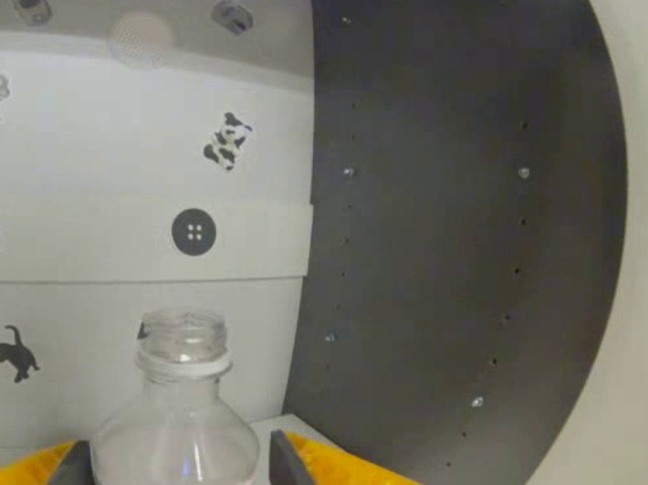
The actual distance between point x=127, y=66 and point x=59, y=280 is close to 7.9 inches.
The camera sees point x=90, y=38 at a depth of 10.0 inches.
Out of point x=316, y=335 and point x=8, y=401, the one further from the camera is point x=316, y=335.
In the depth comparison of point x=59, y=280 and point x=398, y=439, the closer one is point x=59, y=280.
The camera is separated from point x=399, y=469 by 11.6 inches.
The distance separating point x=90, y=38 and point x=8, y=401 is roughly 13.6 inches.
